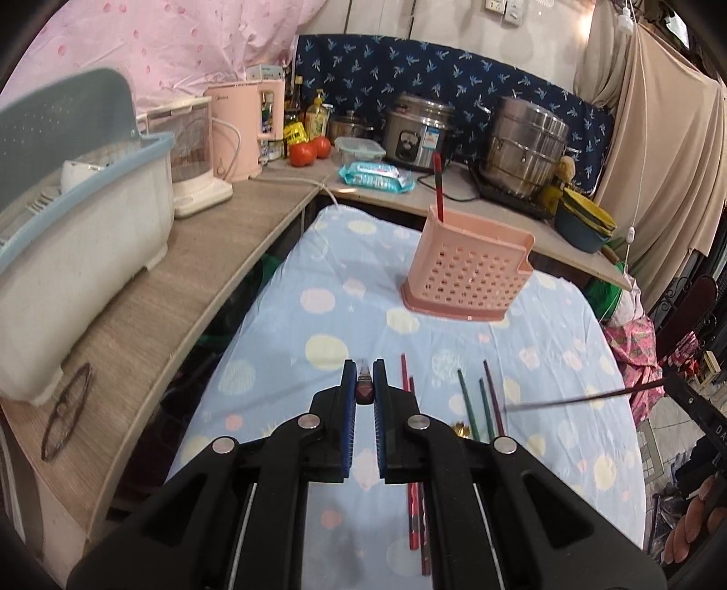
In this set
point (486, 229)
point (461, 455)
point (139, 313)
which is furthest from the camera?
point (486, 229)

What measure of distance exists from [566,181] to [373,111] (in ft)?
2.760

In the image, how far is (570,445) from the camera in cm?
26.7

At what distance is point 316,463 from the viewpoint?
0.064 meters

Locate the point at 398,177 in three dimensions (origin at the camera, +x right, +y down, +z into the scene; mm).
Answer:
(93, -322, 717)

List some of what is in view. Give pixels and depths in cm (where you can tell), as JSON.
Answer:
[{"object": "bench", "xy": [568, 372], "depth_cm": 36.5}, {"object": "dark red chopstick", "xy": [364, 393]}, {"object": "basket", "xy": [468, 282], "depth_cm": 37.3}]

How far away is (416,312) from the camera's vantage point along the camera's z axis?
412 millimetres

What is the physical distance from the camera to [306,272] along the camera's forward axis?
42.8 centimetres

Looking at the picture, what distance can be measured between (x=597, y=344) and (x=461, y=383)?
0.383 metres

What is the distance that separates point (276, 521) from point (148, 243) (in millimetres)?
378

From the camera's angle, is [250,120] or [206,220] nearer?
[206,220]

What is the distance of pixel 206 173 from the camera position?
46.6 cm

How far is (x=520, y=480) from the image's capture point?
0.152ft

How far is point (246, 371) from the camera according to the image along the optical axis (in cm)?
29.4

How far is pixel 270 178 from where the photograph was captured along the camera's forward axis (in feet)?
1.949

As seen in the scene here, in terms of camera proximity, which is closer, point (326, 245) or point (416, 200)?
point (326, 245)

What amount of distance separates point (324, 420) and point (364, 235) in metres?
0.489

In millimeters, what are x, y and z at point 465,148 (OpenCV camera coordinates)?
(449, -651, 1063)
